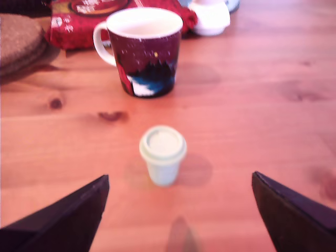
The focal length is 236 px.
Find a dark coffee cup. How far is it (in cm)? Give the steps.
Pixel: (144, 50)
Edges: (113, 52), (178, 52)
Span in pixels = 178 - 113 = 65 px
True span ≈ 7.2 cm
Distance from the camera = focal length * true span / span in pixels = 236 * 7.2 / 65 = 26.1 cm
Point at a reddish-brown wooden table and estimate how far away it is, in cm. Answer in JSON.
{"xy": [252, 105], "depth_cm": 28.6}
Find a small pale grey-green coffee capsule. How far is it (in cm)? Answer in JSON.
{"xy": [162, 154], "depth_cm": 17.5}
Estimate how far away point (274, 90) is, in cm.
31.0
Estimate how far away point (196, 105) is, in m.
0.28
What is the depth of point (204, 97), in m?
0.30
